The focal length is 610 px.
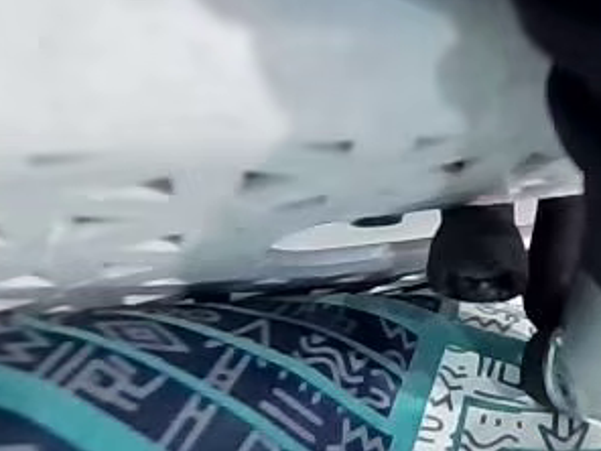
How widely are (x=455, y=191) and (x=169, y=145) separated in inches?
1.64

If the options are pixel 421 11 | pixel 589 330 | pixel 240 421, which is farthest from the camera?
pixel 240 421

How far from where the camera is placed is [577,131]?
0.206 ft

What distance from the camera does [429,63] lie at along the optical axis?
2.55 inches

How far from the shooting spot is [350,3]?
0.063 meters

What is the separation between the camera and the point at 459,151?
7.7cm

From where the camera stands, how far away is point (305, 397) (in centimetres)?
10.8

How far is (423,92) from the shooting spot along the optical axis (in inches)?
2.62

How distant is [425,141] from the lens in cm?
7.3

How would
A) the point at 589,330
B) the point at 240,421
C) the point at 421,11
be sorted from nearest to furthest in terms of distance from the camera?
the point at 421,11, the point at 589,330, the point at 240,421

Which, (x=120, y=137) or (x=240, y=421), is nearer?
(x=120, y=137)

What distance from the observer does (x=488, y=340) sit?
0.393 feet

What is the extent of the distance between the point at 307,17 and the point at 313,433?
0.070 metres

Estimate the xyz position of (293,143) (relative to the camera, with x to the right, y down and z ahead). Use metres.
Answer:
(-0.001, -0.009, 0.071)

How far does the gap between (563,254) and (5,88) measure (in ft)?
0.268

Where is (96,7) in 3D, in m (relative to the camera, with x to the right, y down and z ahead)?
(-0.018, -0.020, 0.063)

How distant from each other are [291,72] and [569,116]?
1.20 inches

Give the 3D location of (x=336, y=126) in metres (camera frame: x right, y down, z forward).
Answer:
(0.004, -0.011, 0.069)

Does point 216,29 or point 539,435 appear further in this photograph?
point 539,435

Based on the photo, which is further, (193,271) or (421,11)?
(193,271)

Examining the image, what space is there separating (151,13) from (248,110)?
1.2 cm

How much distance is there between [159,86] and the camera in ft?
0.219
